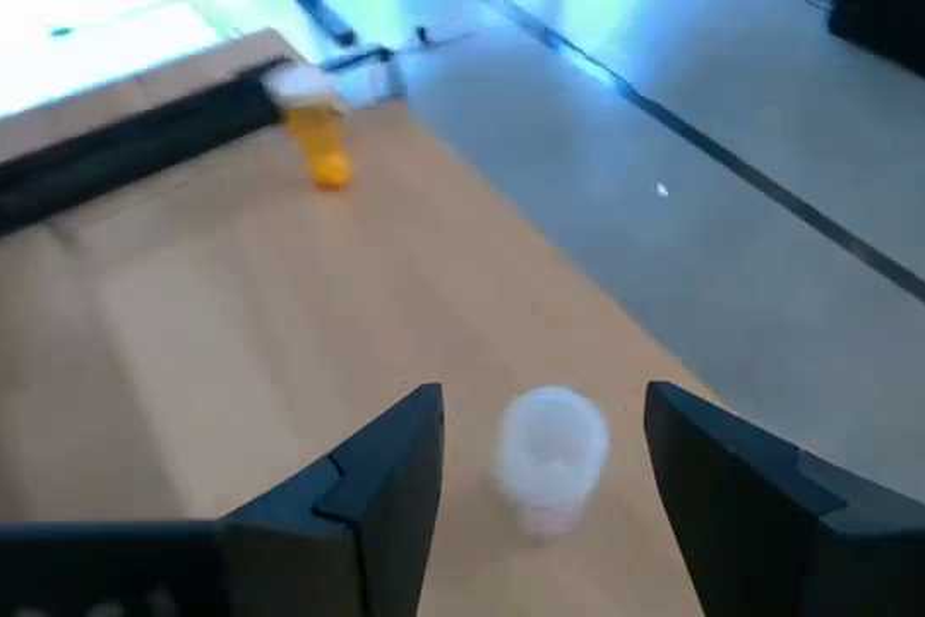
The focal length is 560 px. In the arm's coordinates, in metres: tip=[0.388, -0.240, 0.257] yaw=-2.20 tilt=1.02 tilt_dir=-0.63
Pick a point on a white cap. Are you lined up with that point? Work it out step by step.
White cap: at (297, 84)
Where the gripper would land, going straight down: (534, 554)
Offset right in the picture: about -0.106 m
Offset up in the picture: about 0.184 m
Picture right, in the arm's axes = (cos(yaw), sin(yaw)) = (cos(-2.20), sin(-2.20)) = (-0.589, -0.808)
Picture up, in the arm's axes = (-sin(yaw), cos(yaw)) = (0.808, -0.589)
Move = offset right * picture right + offset up * picture up = -0.106 * (-0.589, -0.808) + 0.184 * (0.808, -0.589) = (0.211, -0.023) m
New position = tip + move = (0.388, -0.240) + (0.211, -0.023) = (0.599, -0.263) m
Length of the move = sqrt(0.211^2 + (-0.023)^2) = 0.212 m
Lined up (within 0.02 m)? 0.212 >= 0.02, so no
